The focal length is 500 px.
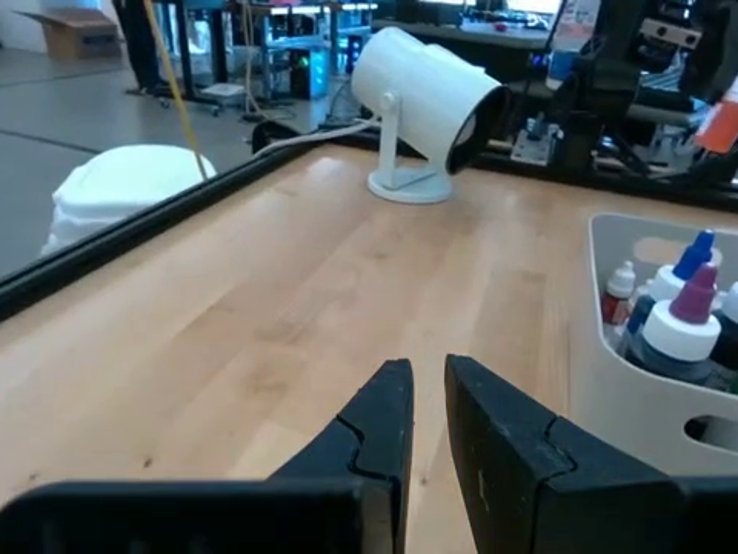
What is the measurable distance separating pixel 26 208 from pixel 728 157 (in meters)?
2.757

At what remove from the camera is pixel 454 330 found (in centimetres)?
37.9

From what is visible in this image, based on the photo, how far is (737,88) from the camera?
277 millimetres

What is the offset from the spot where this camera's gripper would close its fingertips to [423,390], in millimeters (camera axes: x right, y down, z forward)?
(23, 53, 212)

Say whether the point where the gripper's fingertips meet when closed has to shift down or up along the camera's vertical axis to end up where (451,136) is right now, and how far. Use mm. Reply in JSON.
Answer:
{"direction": "up", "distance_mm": 166}

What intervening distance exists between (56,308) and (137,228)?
0.125 meters

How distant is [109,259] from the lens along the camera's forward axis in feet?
1.478

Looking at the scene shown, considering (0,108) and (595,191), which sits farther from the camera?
(0,108)

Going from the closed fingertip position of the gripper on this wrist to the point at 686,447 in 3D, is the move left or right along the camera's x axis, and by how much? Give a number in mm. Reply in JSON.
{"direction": "right", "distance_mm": 129}

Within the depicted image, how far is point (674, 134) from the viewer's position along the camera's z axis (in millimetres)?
863

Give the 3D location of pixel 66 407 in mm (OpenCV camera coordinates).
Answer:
(-178, 76, 293)

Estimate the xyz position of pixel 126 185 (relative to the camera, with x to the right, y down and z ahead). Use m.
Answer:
(-0.571, -0.216, 1.183)

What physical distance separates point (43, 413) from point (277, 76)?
15.029 ft

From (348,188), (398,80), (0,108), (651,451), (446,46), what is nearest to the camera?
(651,451)

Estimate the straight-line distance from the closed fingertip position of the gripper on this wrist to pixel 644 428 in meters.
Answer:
0.167

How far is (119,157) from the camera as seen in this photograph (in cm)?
135.8

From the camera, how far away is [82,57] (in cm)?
525.1

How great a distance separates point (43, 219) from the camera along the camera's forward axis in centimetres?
231.5

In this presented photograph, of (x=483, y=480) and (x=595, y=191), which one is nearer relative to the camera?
(x=483, y=480)

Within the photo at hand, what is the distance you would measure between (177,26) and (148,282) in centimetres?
425.6

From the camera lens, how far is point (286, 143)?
705 millimetres

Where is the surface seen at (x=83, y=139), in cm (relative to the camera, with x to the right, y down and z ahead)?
(-191.2, -92.3, 336.1)

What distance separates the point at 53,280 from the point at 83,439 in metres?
0.180

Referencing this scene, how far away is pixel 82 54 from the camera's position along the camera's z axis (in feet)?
17.191

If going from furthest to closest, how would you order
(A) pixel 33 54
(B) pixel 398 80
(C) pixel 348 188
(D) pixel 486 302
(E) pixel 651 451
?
(A) pixel 33 54 → (C) pixel 348 188 → (B) pixel 398 80 → (D) pixel 486 302 → (E) pixel 651 451

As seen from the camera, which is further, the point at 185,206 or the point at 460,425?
the point at 185,206

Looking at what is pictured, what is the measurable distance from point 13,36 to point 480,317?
6583 mm
